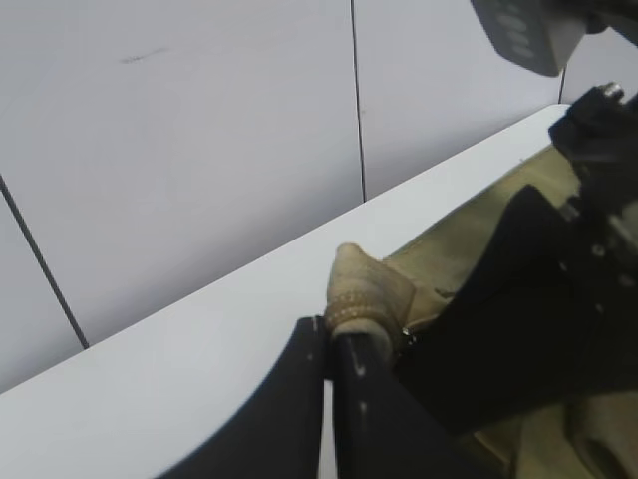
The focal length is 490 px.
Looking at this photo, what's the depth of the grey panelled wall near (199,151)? about 47.4 cm
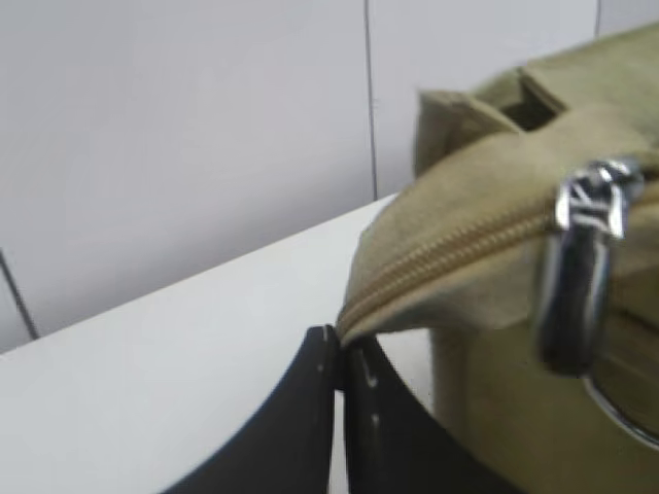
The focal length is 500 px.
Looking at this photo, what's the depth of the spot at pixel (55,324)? about 39.7 cm
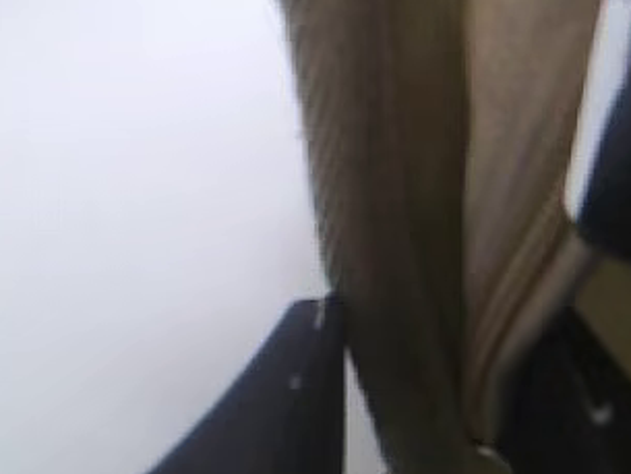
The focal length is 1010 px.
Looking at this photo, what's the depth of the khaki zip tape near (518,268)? about 9.8 cm
